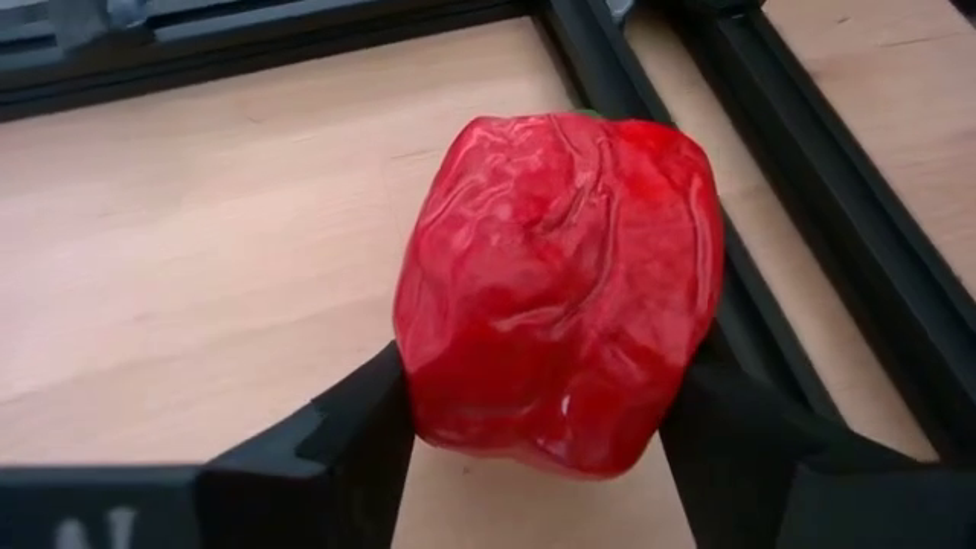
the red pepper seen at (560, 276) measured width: 5.3 centimetres.
